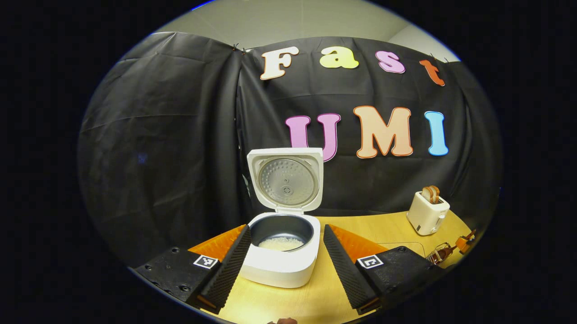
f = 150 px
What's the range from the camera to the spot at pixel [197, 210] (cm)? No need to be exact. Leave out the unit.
52

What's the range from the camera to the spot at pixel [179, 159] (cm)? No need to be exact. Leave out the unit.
46

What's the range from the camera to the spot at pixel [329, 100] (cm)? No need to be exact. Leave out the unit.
62

